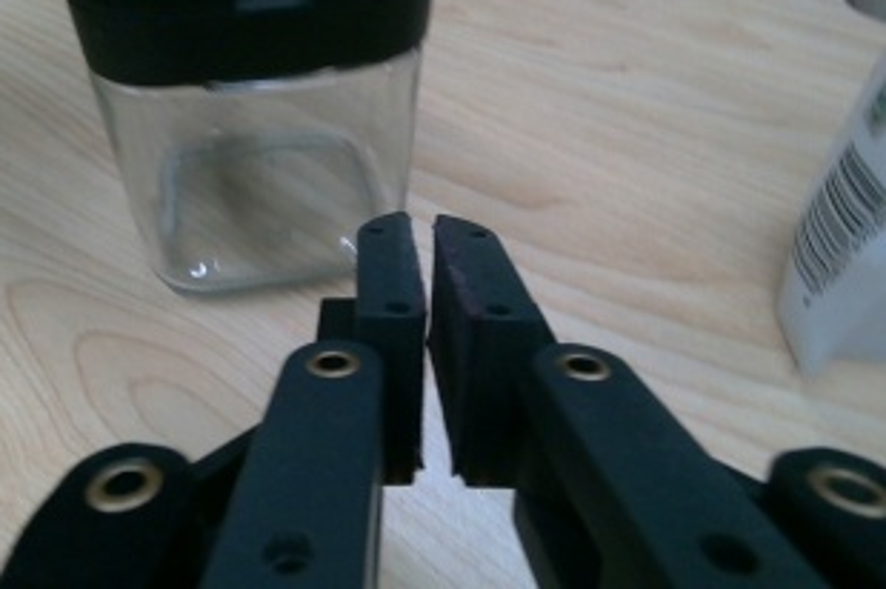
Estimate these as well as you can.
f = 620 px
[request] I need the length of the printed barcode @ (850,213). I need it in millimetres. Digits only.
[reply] 29
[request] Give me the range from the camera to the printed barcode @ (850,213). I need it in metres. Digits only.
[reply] 0.146
